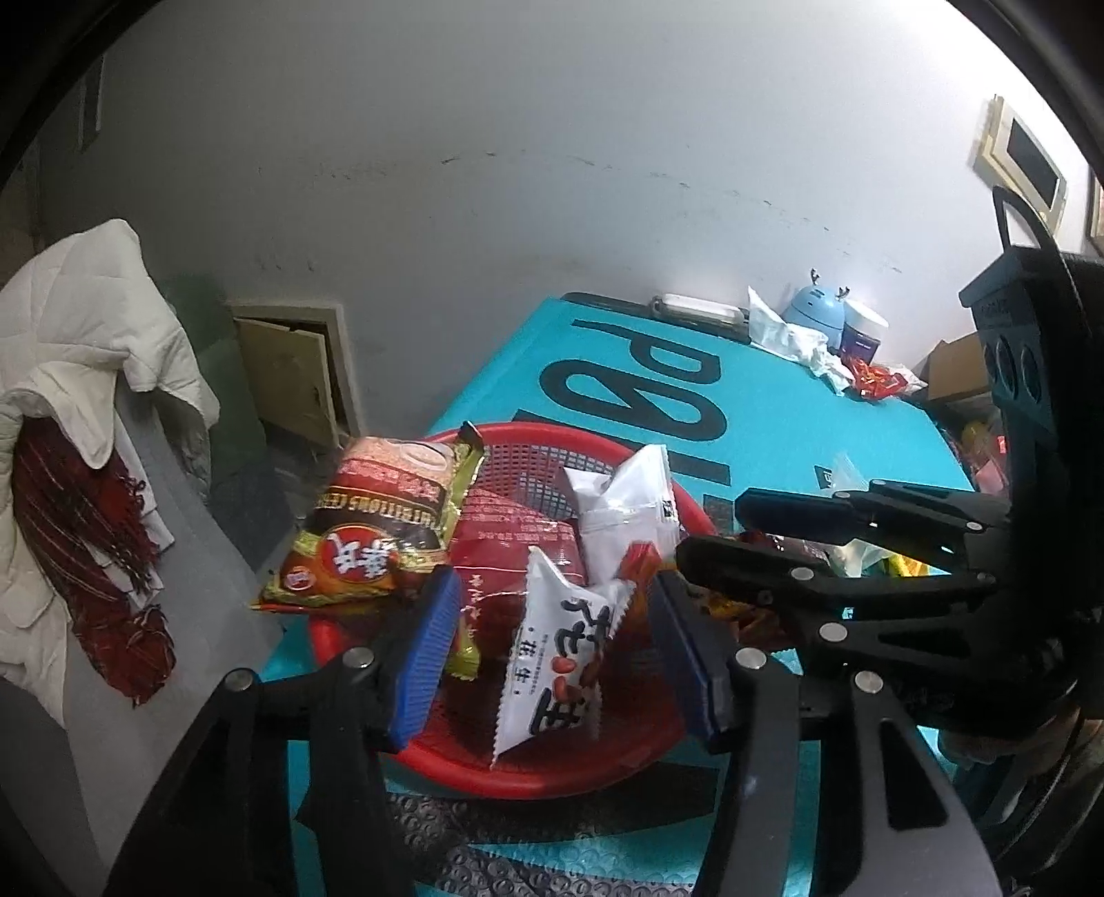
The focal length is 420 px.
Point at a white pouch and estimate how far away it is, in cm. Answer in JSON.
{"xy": [628, 510], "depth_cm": 19.4}
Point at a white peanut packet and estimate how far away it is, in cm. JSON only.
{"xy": [552, 662], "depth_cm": 12.1}
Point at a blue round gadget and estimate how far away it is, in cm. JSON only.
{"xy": [817, 314], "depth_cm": 45.2}
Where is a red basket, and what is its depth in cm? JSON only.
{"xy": [552, 772], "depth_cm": 10.5}
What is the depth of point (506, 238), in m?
0.568
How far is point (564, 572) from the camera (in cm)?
17.8
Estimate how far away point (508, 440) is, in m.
0.226
